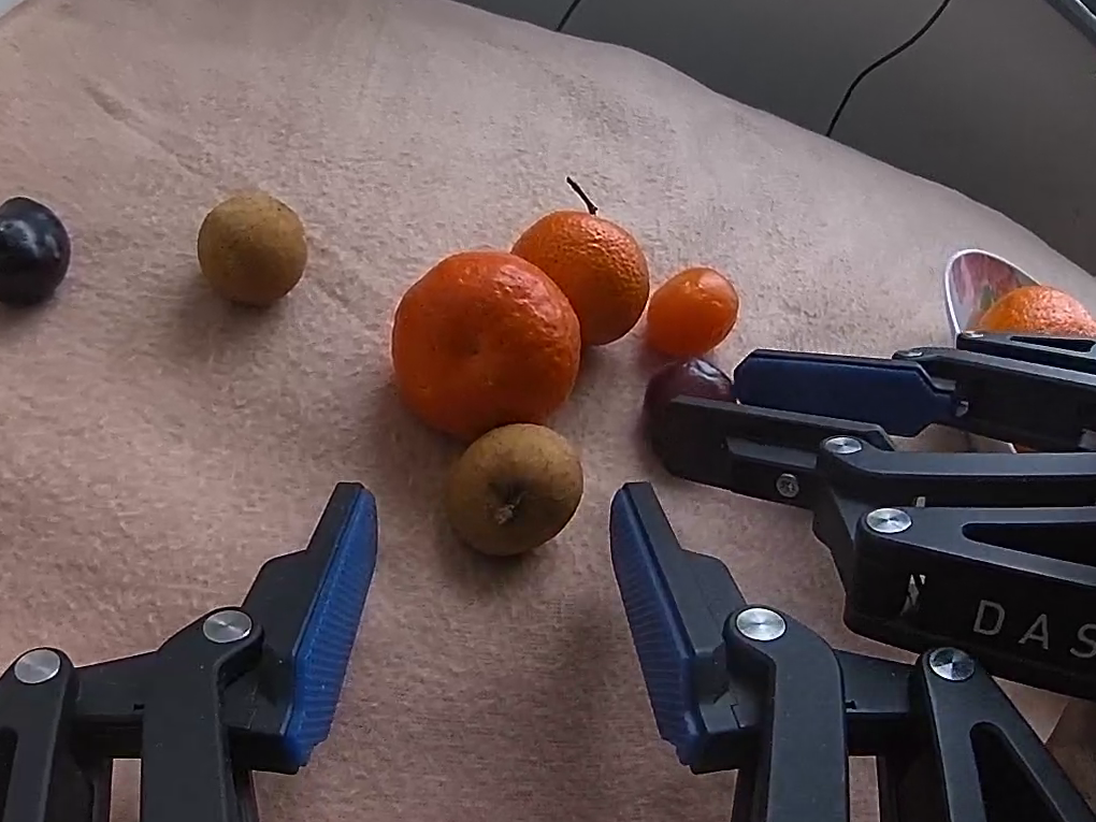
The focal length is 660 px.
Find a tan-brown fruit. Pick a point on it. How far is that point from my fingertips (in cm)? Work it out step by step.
Where the fingertips would meet: pixel (493, 500), depth ≈ 13.1 cm
Tan-brown fruit: pixel (516, 486), depth ≈ 12.1 cm
Forward = object depth − fingertip depth = 12.1 − 13.1 = -1.0 cm
Right of the fingertips ≈ 0.4 cm
Down from the fingertips ≈ -0.5 cm
Straight-line distance = √(forward² + right² + down²) = √((-1.0)² + 0.4² + (-0.5)²) = 1.2 cm
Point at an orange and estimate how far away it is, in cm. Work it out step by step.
Location: (486, 335)
Edges: (392, 363), (577, 318)
Apparent size = √((577 − 392)² + (363 − 318)²) = 190 px
Physical size ≈ 4.0 cm
Depth = focal length × physical size / apparent size = 660 × 4.0 / 190 = 13.9 cm
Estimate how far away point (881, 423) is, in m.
0.139
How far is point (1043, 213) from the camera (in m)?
0.524
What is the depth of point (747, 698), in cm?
6.5
